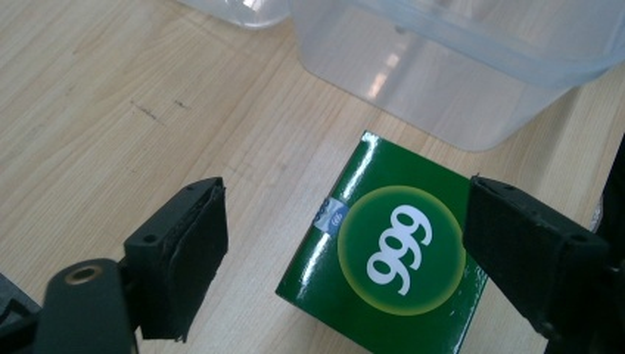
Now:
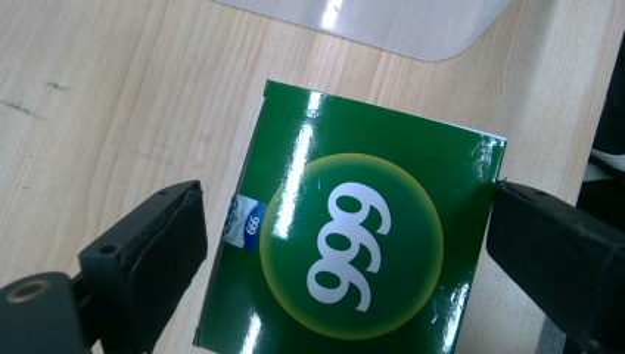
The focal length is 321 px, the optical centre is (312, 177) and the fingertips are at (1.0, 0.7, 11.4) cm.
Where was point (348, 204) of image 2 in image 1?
[404, 219]
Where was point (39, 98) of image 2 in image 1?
[165, 109]
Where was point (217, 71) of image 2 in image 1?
[303, 121]
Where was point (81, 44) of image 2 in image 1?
[208, 81]
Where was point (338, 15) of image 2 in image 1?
[400, 103]
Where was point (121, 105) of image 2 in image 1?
[224, 128]
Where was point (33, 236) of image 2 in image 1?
[126, 209]
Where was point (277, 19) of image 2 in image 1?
[355, 96]
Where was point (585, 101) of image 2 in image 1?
[581, 206]
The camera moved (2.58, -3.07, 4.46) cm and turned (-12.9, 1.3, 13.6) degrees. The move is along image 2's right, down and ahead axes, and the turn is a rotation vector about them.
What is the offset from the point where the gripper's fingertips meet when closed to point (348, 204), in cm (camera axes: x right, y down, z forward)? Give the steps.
In image 1: (404, 219)
Lens distortion: small
Corrected for the turn = (404, 219) rotated by (12.9, -1.3, -13.6) degrees = (395, 125)
Shift in y = 125 - 204 = -79 px
Pixels from centre = 125 - 177 = -52 px
Depth = (focal length * move down - pixels from centre * move ahead) / shift = (321 * (-3.07) - (-52) * 4.46) / (-79) = (-985.47 - (-231.92)) / (-79) = -753.55 / (-79) = 9.5 cm
Right of the camera = (x - centre x) * depth / focal length = (348 - 312) * 9.5 / 321 = 1.1 cm
Down from the camera = (y - centre y) * depth / focal length = (204 - 177) * 9.5 / 321 = 0.8 cm
From the fingertips = (right, down, depth) - fingertips = (1.1, 0.8, 9.5) - (1.0, 0.7, 11.4) = (0.1, 0.1, -1.9) cm
Between the fingers? yes
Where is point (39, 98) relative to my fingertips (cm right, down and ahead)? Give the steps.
In image 1: (165, 109)
Lens distortion: small
Corrected for the turn = (165, 109) rotated by (12.9, -1.3, -13.6) degrees = (125, 70)
Shift in x = 125 - 39 = 86 px
Pixels from centre = 125 - 312 = -187 px
Depth = (focal length * move right - pixels from centre * move ahead) / shift = (321 * 2.58 - (-187) * 4.46) / 86 = (828.18 - (-834.02)) / 86 = 1662.2 / 86 = 19.3 cm
Right of the camera: about -16.6 cm
Down from the camera: about -4.8 cm
From the fingertips = (right, down, depth) - fingertips = (-16.6, -4.8, 19.3) - (1.0, 0.7, 11.4) = (-17.6, -5.5, 7.9) cm
Between the fingers? no
